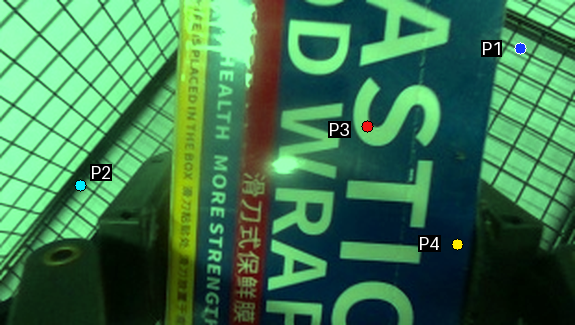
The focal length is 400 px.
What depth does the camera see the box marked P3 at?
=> I'd estimate 6.1 cm.
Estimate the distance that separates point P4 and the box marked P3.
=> I'd say 2.3 cm.
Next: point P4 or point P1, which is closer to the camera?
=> Point P4 is closer.
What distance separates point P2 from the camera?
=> Maybe 19.3 cm.
